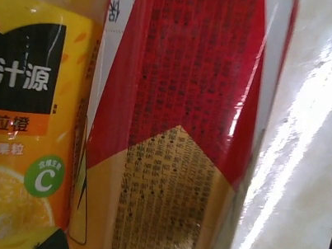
Depth-wise, which is further back, the spot at pixel <130, 157> or the spot at pixel <306, 95>?
the spot at pixel <306, 95>
How far from the spot at pixel <289, 226> is the spot at pixel <306, 95>? A rough figure will do.
around 3 inches
what is distance of the red bottle near <185, 132> to the camera
A rough figure will do.
around 4 inches
Find the distance between the spot at pixel <212, 93> and the camera. A rough figure will do.
around 4 inches
The spot at pixel <289, 226>: how much farther than the spot at pixel <119, 158>? A rough figure will do.
around 3 inches
